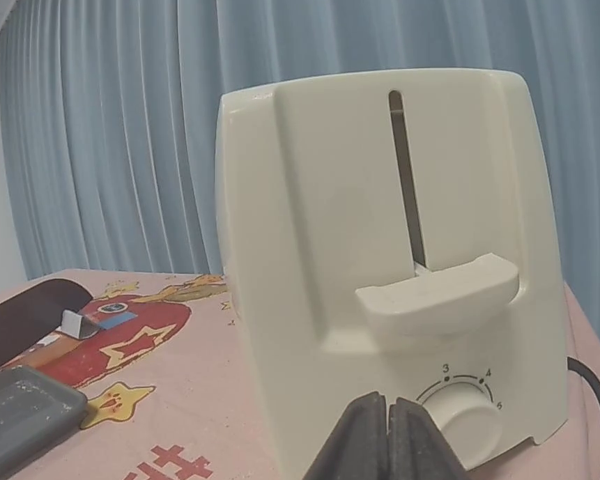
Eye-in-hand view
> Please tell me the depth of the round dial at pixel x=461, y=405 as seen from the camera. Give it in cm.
The camera is 10.4 cm from the round dial at pixel x=461, y=405.
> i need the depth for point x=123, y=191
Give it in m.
1.712 m.
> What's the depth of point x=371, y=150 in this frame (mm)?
That's 110 mm.
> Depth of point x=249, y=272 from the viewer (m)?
About 0.112 m from the camera.
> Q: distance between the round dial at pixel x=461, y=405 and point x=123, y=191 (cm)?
Around 186.5 cm.
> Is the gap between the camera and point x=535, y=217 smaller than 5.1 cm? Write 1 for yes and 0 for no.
0
